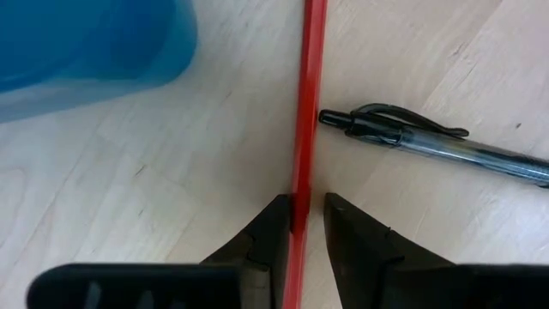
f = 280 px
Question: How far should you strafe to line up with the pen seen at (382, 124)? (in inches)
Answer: Right by 0.9 in.

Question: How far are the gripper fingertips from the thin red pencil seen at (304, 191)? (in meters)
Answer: 0.021 m.

